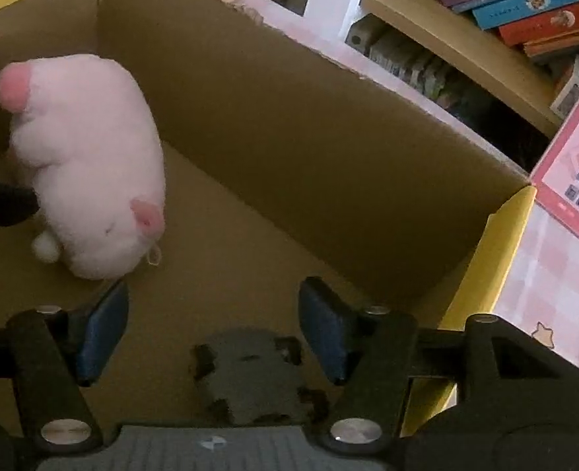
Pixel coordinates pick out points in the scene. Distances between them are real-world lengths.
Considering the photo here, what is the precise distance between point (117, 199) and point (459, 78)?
369 mm

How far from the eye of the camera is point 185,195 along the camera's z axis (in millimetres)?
268

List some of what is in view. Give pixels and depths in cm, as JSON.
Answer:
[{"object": "small grey toy", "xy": [250, 376], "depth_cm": 16.9}, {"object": "box", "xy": [293, 128], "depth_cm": 21.6}]

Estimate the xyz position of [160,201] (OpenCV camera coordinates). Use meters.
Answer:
(-0.056, -0.015, 0.211)

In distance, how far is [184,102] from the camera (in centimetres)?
24.7

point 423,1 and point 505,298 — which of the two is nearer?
point 505,298

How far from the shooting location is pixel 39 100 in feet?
0.604

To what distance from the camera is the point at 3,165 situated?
0.244 meters

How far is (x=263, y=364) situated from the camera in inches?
6.86

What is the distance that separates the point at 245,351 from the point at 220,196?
0.118m

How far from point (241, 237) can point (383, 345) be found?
7.12 inches

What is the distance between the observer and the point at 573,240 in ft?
1.130

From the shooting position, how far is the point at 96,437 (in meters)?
0.056

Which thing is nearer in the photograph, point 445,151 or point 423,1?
point 445,151

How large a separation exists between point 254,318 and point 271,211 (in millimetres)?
58

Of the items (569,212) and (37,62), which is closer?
(37,62)

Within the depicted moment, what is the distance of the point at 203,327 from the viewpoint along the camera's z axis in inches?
9.05

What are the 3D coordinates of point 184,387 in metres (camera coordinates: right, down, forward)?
(-0.045, 0.069, 0.212)
